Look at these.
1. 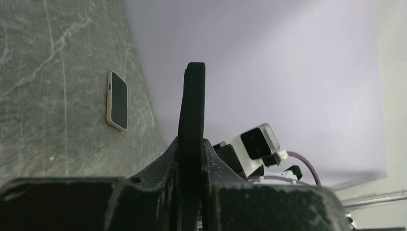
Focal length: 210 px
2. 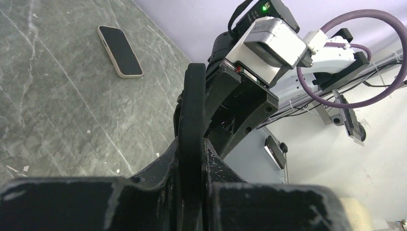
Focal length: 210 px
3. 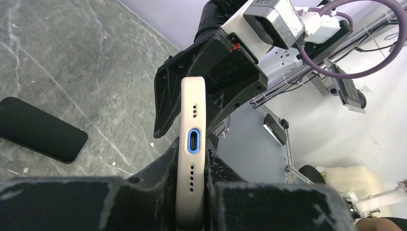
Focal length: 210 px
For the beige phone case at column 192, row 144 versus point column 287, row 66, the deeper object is point column 287, row 66.
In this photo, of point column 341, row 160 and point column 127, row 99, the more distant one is point column 341, row 160.
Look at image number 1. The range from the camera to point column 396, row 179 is 0.840 m.
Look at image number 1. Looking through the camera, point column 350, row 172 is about 0.843 m away.
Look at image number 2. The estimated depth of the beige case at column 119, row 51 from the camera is 0.533 m.
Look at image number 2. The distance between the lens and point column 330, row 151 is 1.126 m.
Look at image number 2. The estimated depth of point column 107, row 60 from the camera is 0.508 m.
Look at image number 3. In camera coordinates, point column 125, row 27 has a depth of 0.656 m.
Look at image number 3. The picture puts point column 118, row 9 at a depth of 0.678 m.
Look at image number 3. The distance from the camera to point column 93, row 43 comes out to 0.547 m.
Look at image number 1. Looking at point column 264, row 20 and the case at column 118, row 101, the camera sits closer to the case at column 118, row 101.
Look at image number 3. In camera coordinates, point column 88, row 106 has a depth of 0.454 m.
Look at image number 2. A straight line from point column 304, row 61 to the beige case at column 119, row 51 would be 0.477 m long.
